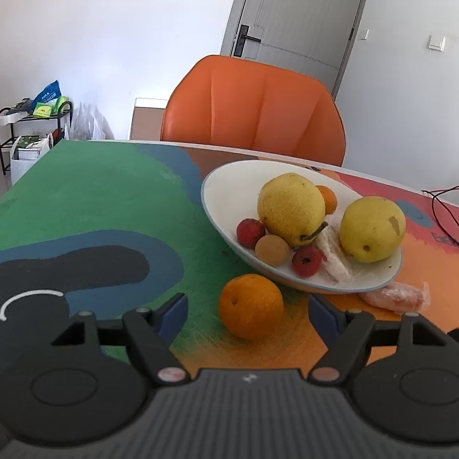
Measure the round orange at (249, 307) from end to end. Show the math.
Actual span ≈ 4.0 cm
Edges: (232, 333), (268, 279)
Span in the image = √((268 - 232)² + (333 - 279)²) = 65 px
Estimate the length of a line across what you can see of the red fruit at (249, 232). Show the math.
Actual span ≈ 2.2 cm
Edges: (239, 223), (258, 239)
Span in the image = √((258 - 239)² + (239 - 223)²) = 25 px
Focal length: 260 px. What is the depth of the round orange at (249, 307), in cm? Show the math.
Depth = focal length · actual span / span in the image = 260 · 4.0 / 65 = 16.0 cm
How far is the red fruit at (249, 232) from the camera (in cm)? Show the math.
Depth = focal length · actual span / span in the image = 260 · 2.2 / 25 = 22.9 cm
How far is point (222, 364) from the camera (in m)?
0.147
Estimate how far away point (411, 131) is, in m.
1.011
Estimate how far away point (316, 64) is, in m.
1.509
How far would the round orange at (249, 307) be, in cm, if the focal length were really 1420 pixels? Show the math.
Depth = focal length · actual span / span in the image = 1420 · 4.0 / 65 = 87.4 cm
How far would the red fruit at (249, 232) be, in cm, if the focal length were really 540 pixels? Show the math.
Depth = focal length · actual span / span in the image = 540 · 2.2 / 25 = 47.5 cm
